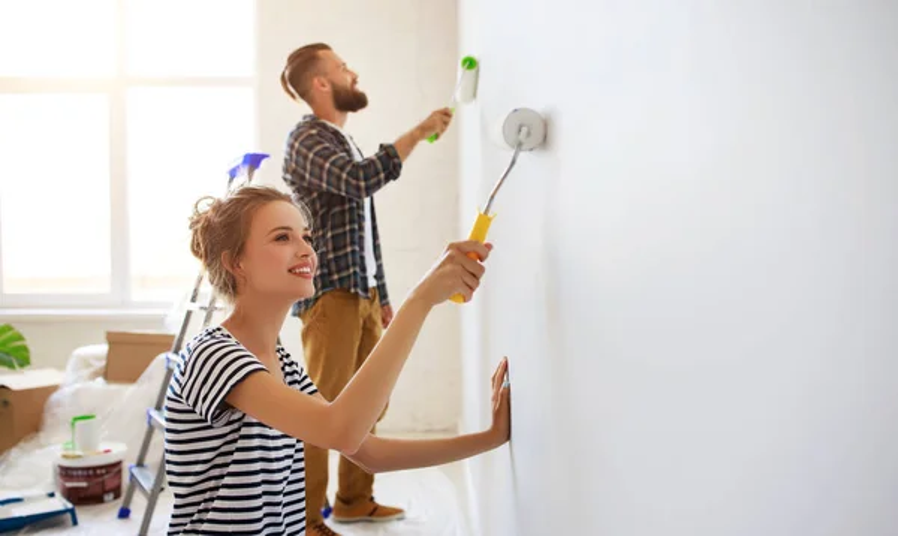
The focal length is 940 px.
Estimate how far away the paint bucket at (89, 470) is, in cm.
314.3
